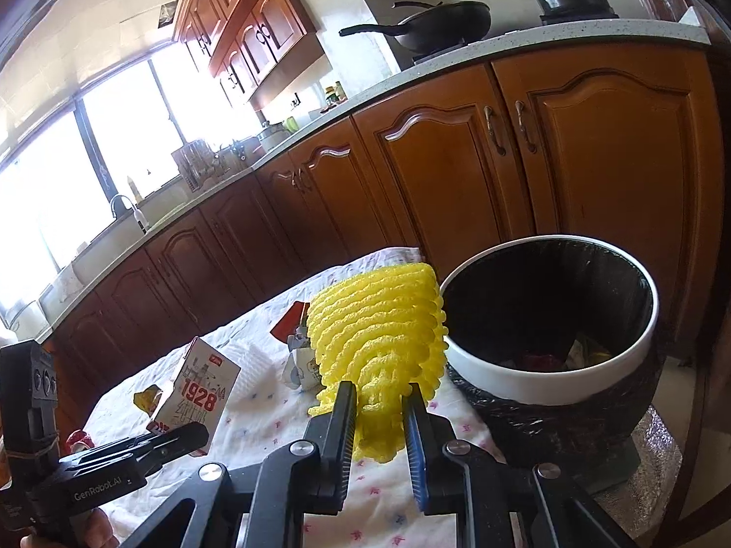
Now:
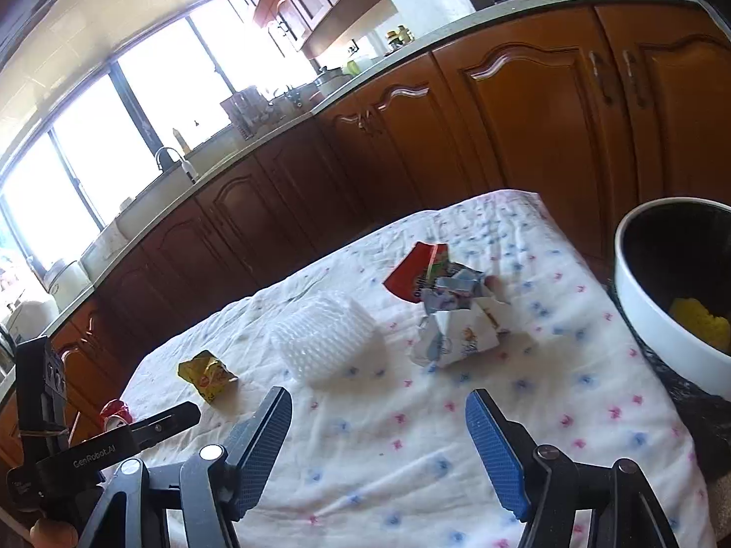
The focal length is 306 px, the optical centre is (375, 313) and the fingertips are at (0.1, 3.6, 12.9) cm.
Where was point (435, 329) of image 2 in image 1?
[292, 362]
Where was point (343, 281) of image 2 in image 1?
[257, 331]
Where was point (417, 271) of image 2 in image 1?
[294, 323]
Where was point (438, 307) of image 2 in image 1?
[296, 347]
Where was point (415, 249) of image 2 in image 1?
[293, 307]
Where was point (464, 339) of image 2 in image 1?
[311, 368]
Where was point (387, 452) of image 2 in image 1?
[268, 446]
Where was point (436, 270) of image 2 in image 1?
[303, 322]
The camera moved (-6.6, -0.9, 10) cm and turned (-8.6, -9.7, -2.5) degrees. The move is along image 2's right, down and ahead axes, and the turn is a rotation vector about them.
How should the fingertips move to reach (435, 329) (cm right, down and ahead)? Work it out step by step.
Same point in image 1: (292, 362)
Lens distortion: small
With the camera's turn undone = (292, 362) rotated by (8.6, 9.7, 2.5) degrees = (345, 312)
Parallax in x = 345 - 435 = -90 px
Pixels from centre = 345 - 375 = -30 px
Depth = (focal length · move right - pixels from centre · move ahead) / parallax = (306 · (-6.6) - (-30) · 10) / (-90) = (-2019.6 - (-300)) / (-90) = -1719.6 / (-90) = 19.1 cm
Right of the camera = (x - centre x) · depth / focal length = (435 - 375) · 19.1 / 306 = 3.7 cm
Down from the camera = (y - centre y) · depth / focal length = (329 - 313) · 19.1 / 306 = 1.0 cm
Offset = (right, down, depth) - fingertips = (3.7, 1.0, 19.1) - (0.1, 3.6, 12.9) = (3.6, -2.6, 6.2) cm
Between the fingers? no
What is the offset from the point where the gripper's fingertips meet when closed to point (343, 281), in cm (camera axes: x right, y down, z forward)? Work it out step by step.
Same point in image 1: (257, 331)
Lens distortion: too large to triangulate
Estimated depth ≈ 37.3 cm
Right of the camera = (x - centre x) · depth / focal length = (343 - 375) · 37.3 / 306 = -3.9 cm
Down from the camera = (y - centre y) · depth / focal length = (281 - 313) · 37.3 / 306 = -3.9 cm
Offset = (right, down, depth) - fingertips = (-3.9, -3.9, 37.3) - (0.1, 3.6, 12.9) = (-4.0, -7.5, 24.4) cm
Between the fingers? no
